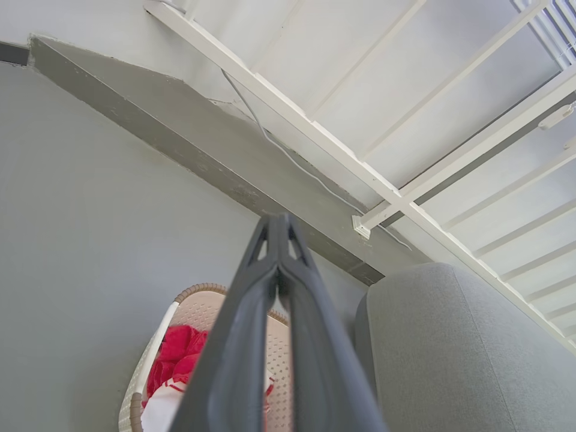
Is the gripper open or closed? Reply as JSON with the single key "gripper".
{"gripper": "closed"}
Estimate how far from the lens the basket at column 195, row 306 is. I need it in inches.
Approx. 17.6 inches
What's the camera depth reading for the surface at column 96, row 41 (inches)?
Approx. 23.7 inches
Estimate the true distance between the surface at column 195, row 272 and the basket at column 195, row 306. I need it in inches.
Approx. 5.3 inches
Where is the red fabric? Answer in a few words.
in the basket
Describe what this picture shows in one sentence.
A gripper points toward a light-coloured basket holding red and white cloth on a grey floor, beside a grey upholstered piece and a white railing.
